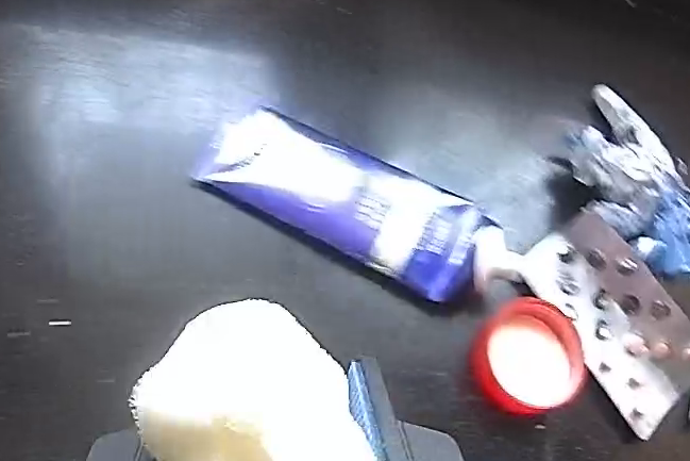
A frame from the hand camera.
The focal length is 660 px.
Between the white foam sponge and the blue plastic toothpaste tube, the nearer to the camera turns out to be the white foam sponge.
The real-world length of the blue plastic toothpaste tube comes to approximately 134 mm.
The straight-line distance between the blue plastic toothpaste tube at (371, 211) and the white foam sponge at (248, 422) is 215 mm.
